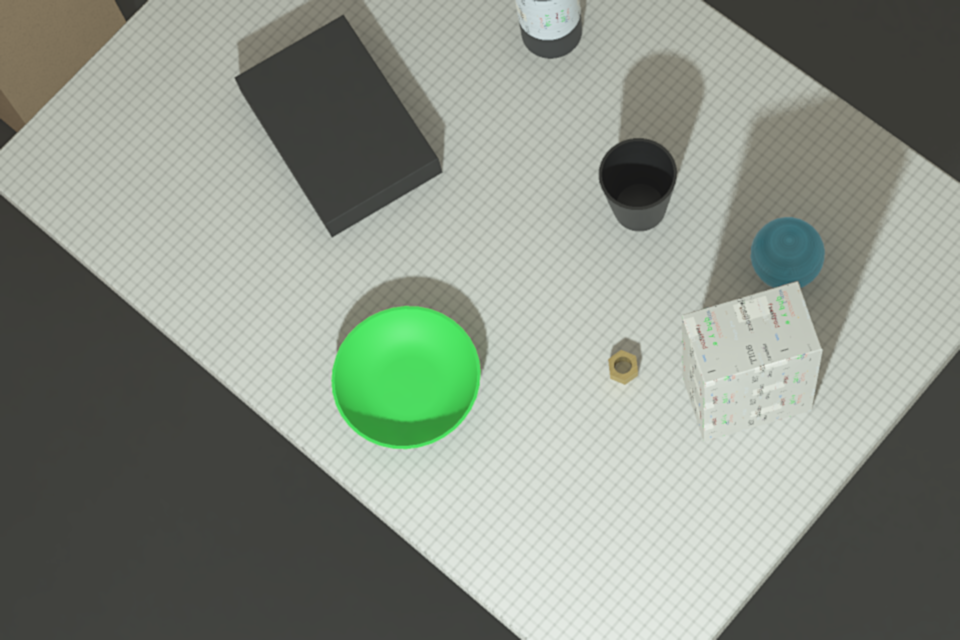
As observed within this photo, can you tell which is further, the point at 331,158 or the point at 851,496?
the point at 851,496

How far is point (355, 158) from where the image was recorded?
192.3 cm

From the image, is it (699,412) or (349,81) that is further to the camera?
(349,81)

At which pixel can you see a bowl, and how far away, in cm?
(405,377), 187.7 cm

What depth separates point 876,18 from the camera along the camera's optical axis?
2898mm

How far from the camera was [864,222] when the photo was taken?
6.194ft

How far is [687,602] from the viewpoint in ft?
5.857

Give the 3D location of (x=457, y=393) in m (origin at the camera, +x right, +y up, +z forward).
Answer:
(-0.021, -0.067, 1.862)

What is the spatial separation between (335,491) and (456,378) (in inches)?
35.72

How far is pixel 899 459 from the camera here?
8.792 ft

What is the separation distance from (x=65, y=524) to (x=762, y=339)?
53.84 inches

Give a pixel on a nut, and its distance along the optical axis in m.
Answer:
(620, 358), 1.857 m

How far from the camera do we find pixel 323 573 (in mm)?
2704

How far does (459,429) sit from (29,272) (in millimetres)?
1219

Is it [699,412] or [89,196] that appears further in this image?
[89,196]

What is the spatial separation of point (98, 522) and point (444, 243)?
102.6 cm

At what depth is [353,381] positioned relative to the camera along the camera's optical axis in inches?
73.68

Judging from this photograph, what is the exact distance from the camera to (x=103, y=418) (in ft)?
9.216

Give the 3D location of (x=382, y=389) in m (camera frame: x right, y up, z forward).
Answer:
(-0.090, -0.064, 1.875)
